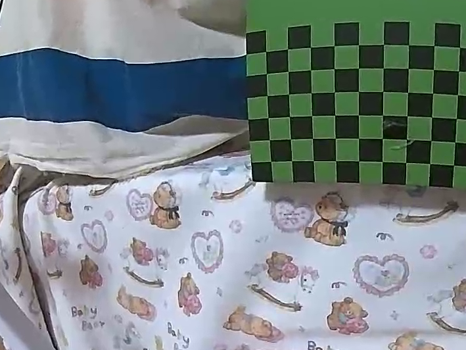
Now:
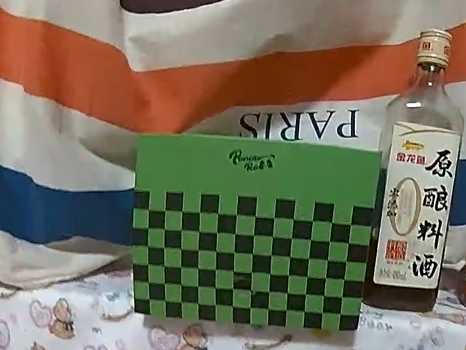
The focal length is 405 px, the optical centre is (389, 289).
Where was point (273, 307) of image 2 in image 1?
[436, 161]
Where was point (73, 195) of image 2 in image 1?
[174, 66]
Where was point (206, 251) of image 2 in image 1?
[344, 93]
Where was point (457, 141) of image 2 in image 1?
out of view
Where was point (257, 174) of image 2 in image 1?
out of view
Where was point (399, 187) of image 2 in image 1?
out of view
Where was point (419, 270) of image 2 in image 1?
out of view
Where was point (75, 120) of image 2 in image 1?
out of view
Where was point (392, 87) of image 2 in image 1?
out of view
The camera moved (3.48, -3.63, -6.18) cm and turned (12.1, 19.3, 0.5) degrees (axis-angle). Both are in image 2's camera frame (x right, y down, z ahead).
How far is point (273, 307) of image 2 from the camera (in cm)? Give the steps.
Match in image 1: (436, 161)
Lens distortion: too large to triangulate
Depth: about 28.1 cm
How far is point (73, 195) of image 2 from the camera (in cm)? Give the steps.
Match in image 1: (174, 66)
Lens distortion: too large to triangulate
Depth: about 26.5 cm
